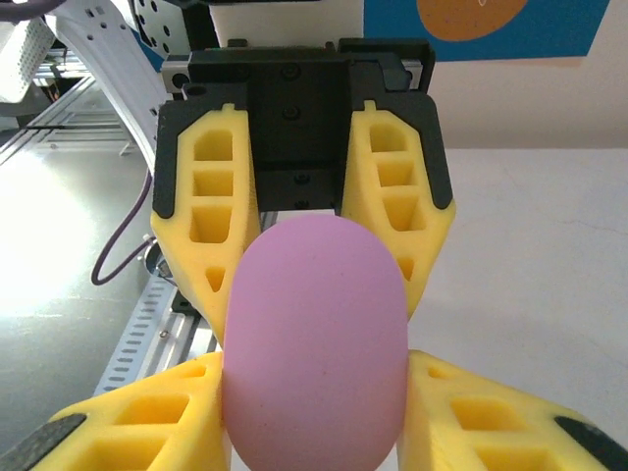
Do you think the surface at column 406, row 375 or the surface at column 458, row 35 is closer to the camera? The surface at column 406, row 375.
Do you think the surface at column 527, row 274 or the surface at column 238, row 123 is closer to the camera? The surface at column 238, row 123.
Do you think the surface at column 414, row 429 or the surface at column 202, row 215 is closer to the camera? The surface at column 414, row 429.
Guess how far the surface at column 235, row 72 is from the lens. I'd estimate 12.4 centimeters.
